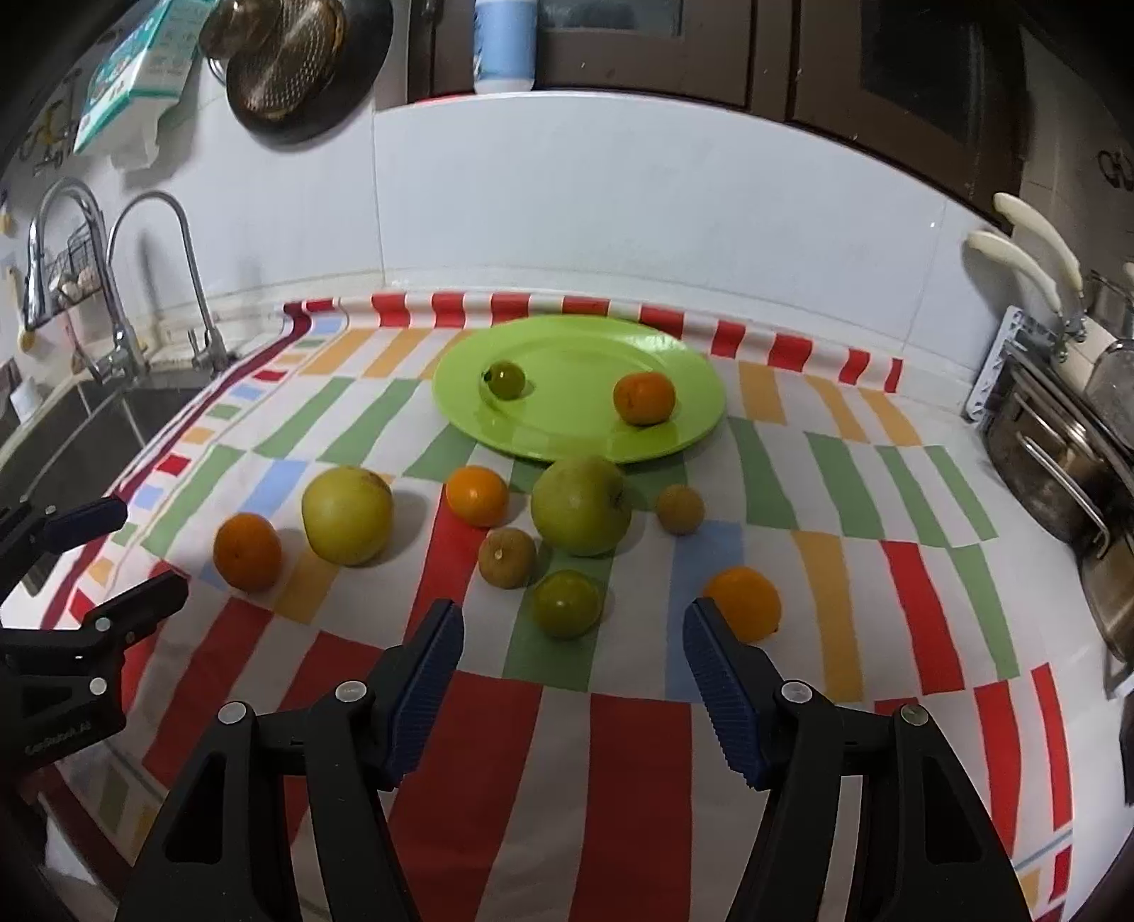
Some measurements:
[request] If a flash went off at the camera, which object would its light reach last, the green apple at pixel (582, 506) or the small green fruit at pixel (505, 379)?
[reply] the small green fruit
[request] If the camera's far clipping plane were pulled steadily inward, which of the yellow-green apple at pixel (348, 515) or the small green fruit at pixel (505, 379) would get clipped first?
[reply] the small green fruit
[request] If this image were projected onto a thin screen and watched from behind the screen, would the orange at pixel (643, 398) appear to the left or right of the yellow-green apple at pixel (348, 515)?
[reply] left
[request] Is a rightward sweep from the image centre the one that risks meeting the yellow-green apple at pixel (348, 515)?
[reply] no
